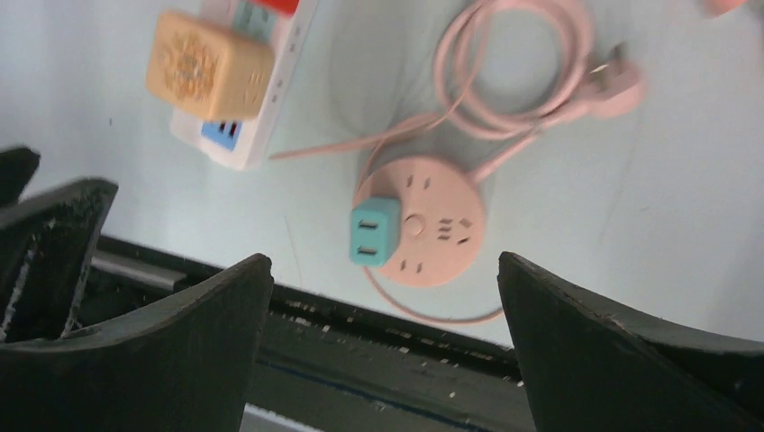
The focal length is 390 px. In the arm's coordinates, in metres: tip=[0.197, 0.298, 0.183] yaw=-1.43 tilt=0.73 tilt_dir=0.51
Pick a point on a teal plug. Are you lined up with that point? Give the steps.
Teal plug: pixel (375, 216)
Spot straight below the gripper: (445, 202)
Error right in the image ≈ -0.038 m
Error up in the image ≈ -0.004 m
Image right, in the arm's axes = (cos(yaw), sin(yaw)) = (cos(-1.43), sin(-1.43)) = (0.140, -0.990)
Image up, in the arm's axes = (-sin(yaw), cos(yaw)) = (0.990, 0.140)
Move = error right × image right + error up × image up = -0.038 × (0.140, -0.990) + (-0.004) × (0.990, 0.140) = (-0.009, 0.037) m
Target = tip + move = (0.197, 0.298) + (-0.009, 0.037) = (0.188, 0.335) m
Distance to move = √((-0.009)² + 0.037²) = 0.038 m
Lined up (within 0.02 m)? 0.038 ≥ 0.02, so no
